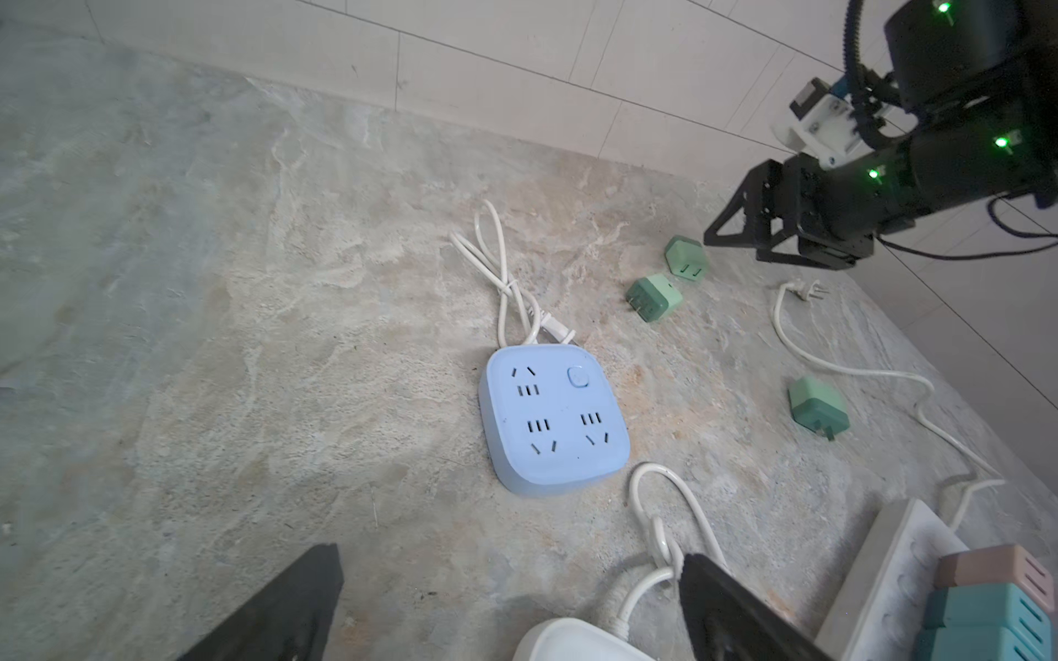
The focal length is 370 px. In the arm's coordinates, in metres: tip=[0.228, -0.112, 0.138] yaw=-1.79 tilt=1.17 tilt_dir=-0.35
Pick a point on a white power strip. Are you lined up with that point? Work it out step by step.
White power strip: at (872, 623)
Spot straight below the gripper: (430, 623)
Gap right in the picture ≈ 0.283 m
Gap up in the picture ≈ 0.003 m
Picture right, in the arm's axes = (cos(yaw), sin(yaw)) = (cos(-1.79), sin(-1.79)) = (-0.217, -0.976)
Picture up, in the arm's axes = (-sin(yaw), cos(yaw)) = (0.976, -0.217)
Move = gap right · picture right + gap up · picture up = 0.283 · (-0.217, -0.976) + 0.003 · (0.976, -0.217) = (-0.058, -0.277) m
Goal = tip + move = (0.228, -0.112) + (-0.058, -0.277) = (0.170, -0.389) m
Distance to move = √((-0.058)² + (-0.277)²) = 0.283 m
Lined up (within 0.02 m)? 0.283 ≥ 0.02, so no
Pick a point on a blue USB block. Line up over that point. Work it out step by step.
Blue USB block: at (556, 432)
Spot straight below the gripper: (430, 623)
Gap right in the picture ≈ 0.066 m
Gap up in the picture ≈ 0.097 m
Picture right, in the arm's axes = (cos(yaw), sin(yaw)) = (cos(-1.79), sin(-1.79)) = (-0.217, -0.976)
Picture up, in the arm's axes = (-sin(yaw), cos(yaw)) = (0.976, -0.217)
Move = gap right · picture right + gap up · picture up = 0.066 · (-0.217, -0.976) + 0.097 · (0.976, -0.217) = (0.080, -0.085) m
Goal = tip + move = (0.228, -0.112) + (0.080, -0.085) = (0.308, -0.197) m
Distance to move = √(0.080² + (-0.085)²) = 0.117 m
Lined up before the move (within 0.02 m)? 0.117 ≥ 0.02, so no
